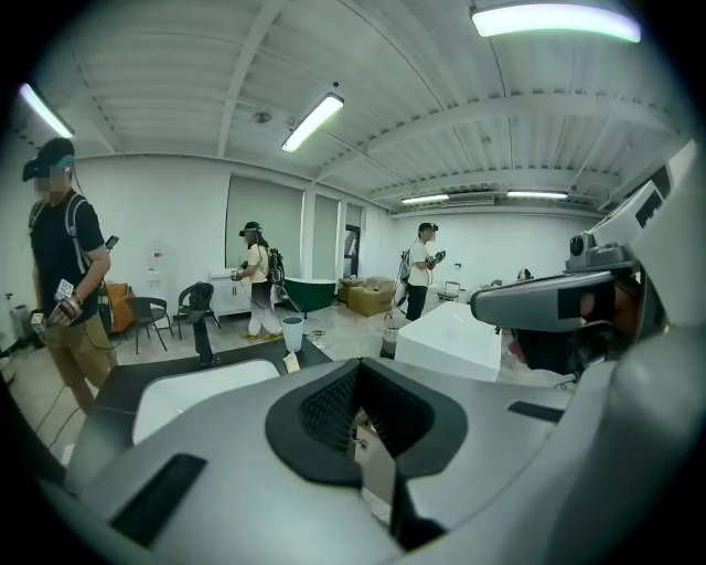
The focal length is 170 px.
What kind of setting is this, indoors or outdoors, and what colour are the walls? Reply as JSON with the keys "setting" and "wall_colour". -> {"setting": "indoors", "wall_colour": "white"}
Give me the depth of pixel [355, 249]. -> 4.82 meters.
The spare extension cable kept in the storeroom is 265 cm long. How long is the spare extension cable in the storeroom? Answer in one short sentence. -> The spare extension cable is 265 cm long.
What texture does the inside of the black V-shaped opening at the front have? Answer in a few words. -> A grid of small bumps
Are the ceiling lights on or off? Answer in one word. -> On
